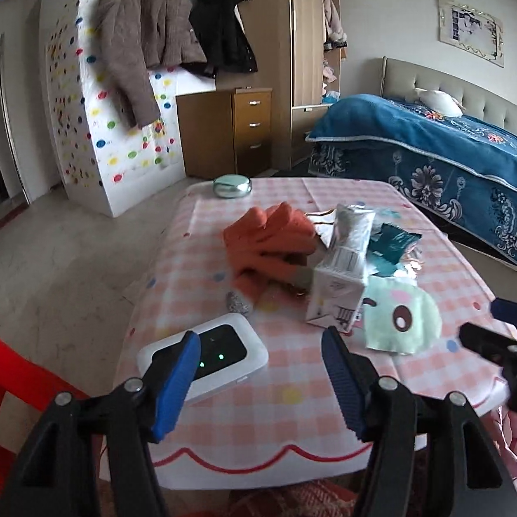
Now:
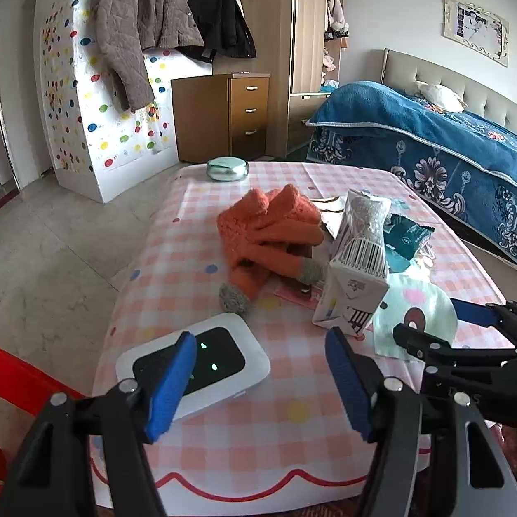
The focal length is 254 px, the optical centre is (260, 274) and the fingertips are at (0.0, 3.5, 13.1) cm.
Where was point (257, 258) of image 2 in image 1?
[258, 267]
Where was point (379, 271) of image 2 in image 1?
[357, 273]
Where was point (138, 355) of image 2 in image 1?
[156, 348]
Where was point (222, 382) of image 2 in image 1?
[227, 369]
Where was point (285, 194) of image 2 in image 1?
[281, 211]
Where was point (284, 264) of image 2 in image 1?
[281, 271]
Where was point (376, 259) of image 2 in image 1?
[355, 263]
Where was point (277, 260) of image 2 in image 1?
[275, 268]
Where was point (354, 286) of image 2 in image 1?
[335, 286]
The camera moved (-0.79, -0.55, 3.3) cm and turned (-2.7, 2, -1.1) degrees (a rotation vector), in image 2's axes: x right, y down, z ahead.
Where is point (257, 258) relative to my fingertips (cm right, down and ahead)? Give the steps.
In image 1: (258, 267)
Lens distortion: small
With the camera's turn undone = (258, 267) rotated by (2.7, -2, 1.1) degrees = (249, 255)
Shift in x = 249 - 257 = -8 px, too small to triangulate
Depth by eye ≈ 20.4 cm
Right of the camera = (x - centre x) * depth / focal length = (257 - 260) * 20.4 / 254 = -0.2 cm
Down from the camera = (y - centre y) * depth / focal length = (258 - 274) * 20.4 / 254 = -1.3 cm
Offset = (right, down, depth) - fingertips = (-0.2, -1.3, 20.4) - (0.0, 3.5, 13.1) = (-0.2, -4.8, 7.3) cm
Between the fingers? no
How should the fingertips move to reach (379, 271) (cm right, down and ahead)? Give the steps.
In image 1: (357, 273)
Lens distortion: too large to triangulate
Depth by eye ≈ 13.5 cm
Right of the camera ≈ 6.8 cm
Down from the camera ≈ -0.2 cm
Offset = (right, down, depth) - fingertips = (6.8, -0.2, 13.5) - (0.0, 3.5, 13.1) = (6.8, -3.7, 0.4) cm
Between the fingers? no
